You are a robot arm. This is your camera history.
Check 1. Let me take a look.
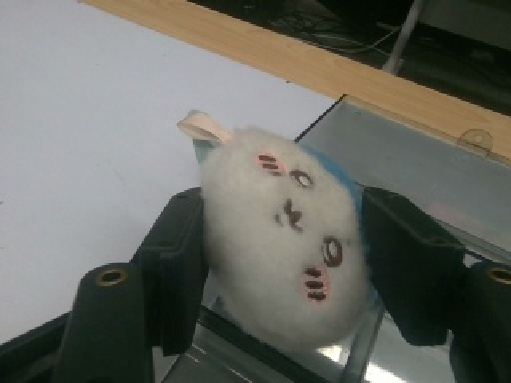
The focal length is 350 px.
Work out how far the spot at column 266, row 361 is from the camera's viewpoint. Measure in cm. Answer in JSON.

{"value_cm": 13.0}

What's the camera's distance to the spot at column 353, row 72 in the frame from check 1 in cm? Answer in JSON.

{"value_cm": 30.9}

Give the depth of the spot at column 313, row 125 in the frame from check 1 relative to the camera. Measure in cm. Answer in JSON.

{"value_cm": 21.8}

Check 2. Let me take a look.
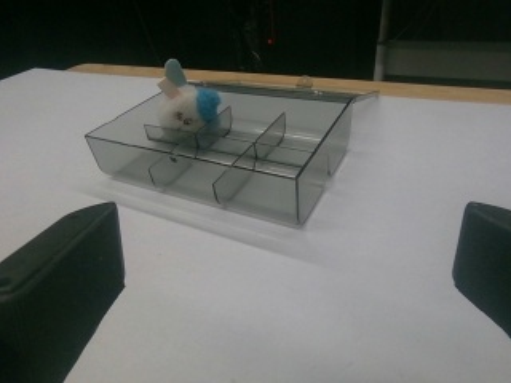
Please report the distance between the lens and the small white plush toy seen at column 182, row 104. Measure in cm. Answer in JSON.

{"value_cm": 29.5}

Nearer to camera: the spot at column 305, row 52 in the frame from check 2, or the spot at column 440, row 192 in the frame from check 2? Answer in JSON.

{"value": "spot at column 440, row 192 in the frame from check 2"}

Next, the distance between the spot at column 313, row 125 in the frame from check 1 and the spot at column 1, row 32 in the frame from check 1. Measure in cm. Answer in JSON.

{"value_cm": 24.9}

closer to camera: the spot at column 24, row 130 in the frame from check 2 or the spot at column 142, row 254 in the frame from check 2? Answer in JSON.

{"value": "spot at column 142, row 254 in the frame from check 2"}

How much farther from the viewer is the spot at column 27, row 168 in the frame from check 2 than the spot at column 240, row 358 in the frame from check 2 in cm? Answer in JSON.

{"value_cm": 17.3}

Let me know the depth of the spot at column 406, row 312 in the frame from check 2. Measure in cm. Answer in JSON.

{"value_cm": 17.5}

